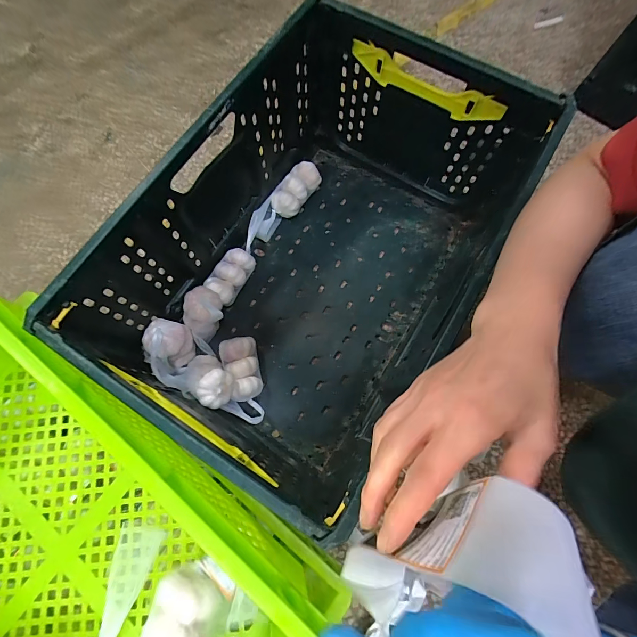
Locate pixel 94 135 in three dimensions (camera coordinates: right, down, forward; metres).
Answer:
(-0.505, -0.413, 0.743)

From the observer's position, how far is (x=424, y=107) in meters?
0.498

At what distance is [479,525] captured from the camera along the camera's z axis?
0.173m

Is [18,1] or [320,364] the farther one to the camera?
[18,1]

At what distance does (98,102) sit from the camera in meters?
0.764

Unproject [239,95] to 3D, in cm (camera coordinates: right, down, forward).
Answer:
(-10.3, -28.8, 43.0)

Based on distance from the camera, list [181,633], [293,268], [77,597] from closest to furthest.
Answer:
[181,633], [77,597], [293,268]

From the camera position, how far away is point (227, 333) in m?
0.639

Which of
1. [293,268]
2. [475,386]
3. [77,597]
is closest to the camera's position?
[475,386]

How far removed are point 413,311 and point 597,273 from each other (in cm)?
38.1

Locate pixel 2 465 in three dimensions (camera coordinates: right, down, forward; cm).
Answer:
(-42.0, 19.5, 44.3)

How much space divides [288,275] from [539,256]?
0.460 metres

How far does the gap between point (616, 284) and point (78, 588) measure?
0.633m

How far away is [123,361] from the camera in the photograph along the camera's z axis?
0.489 m

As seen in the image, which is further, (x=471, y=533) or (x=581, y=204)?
(x=581, y=204)

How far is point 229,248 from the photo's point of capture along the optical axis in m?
0.630

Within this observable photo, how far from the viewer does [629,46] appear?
1.999 ft

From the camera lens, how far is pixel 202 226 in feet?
1.779

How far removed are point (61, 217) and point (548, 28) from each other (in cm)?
113.0

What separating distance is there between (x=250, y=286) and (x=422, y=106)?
41.7 centimetres

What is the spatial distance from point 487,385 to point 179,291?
515 millimetres

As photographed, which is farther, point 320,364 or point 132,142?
point 132,142

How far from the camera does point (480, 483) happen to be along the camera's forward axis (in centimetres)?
20.4
